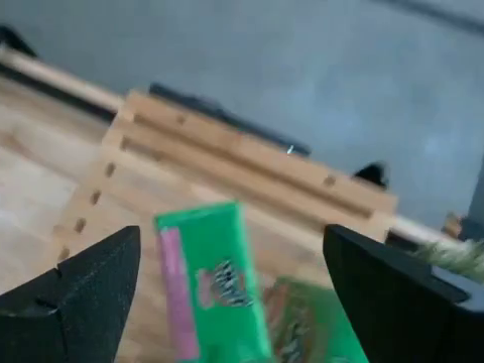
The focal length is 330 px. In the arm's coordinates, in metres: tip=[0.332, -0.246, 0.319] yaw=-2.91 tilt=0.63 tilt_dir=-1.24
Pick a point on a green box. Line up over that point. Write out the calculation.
Green box: at (209, 272)
Spot straight below the gripper: (235, 245)
Offset right in the image ≈ -0.011 m
Offset up in the image ≈ -0.012 m
Image right, in the arm's axes = (cos(yaw), sin(yaw)) = (cos(-2.91), sin(-2.91)) = (-0.973, -0.230)
Image up, in the arm's axes = (-sin(yaw), cos(yaw)) = (0.230, -0.973)
Move = offset right · image right + offset up · image up = -0.011 · (-0.973, -0.230) + (-0.012) · (0.230, -0.973) = (0.008, 0.014) m
Target = tip + move = (0.332, -0.246) + (0.008, 0.014) = (0.340, -0.232) m
Length of the move = √(0.008² + 0.014²) = 0.016 m
Lined up before the move (within 0.02 m)? 0.016 < 0.02, so yes
